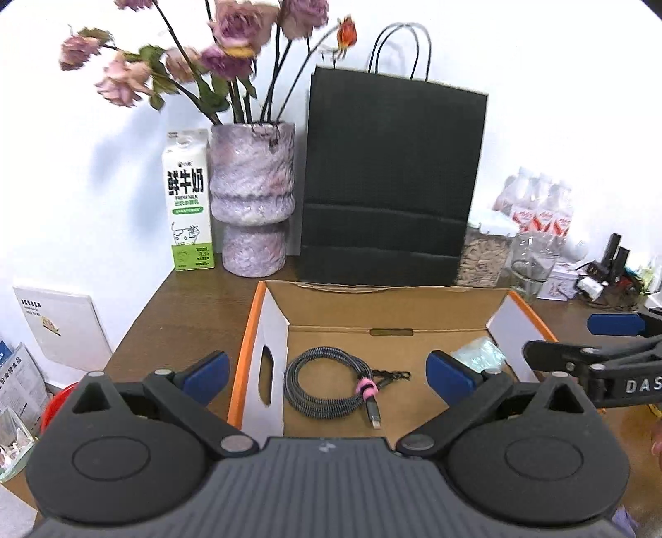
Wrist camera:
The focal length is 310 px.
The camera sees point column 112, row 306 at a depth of 26.1 inches.
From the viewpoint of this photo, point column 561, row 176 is 19.8 inches away.
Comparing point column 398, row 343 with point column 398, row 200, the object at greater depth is point column 398, row 200.
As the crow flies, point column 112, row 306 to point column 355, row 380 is 27.0 inches.
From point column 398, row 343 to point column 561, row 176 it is 20.9 inches.
